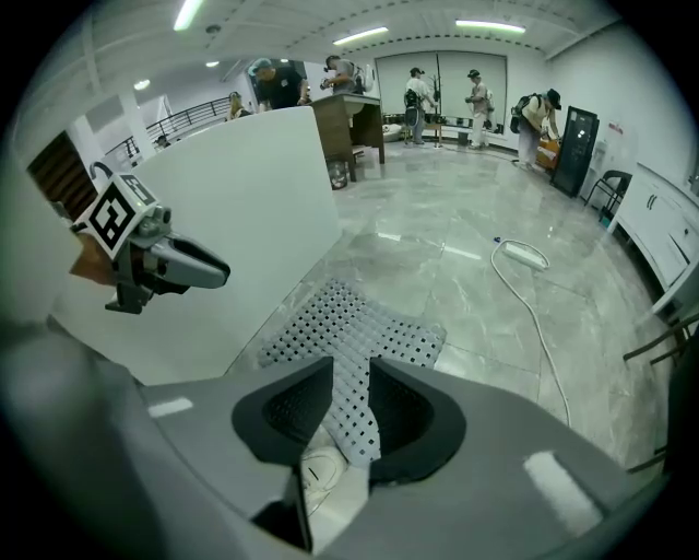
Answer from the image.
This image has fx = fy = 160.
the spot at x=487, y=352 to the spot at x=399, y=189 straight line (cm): 113.7
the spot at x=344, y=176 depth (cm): 129.5
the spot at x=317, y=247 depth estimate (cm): 66.9
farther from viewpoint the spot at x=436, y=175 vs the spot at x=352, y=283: spot at x=436, y=175
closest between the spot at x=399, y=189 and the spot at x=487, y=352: spot at x=487, y=352
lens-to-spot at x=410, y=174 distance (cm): 133.7
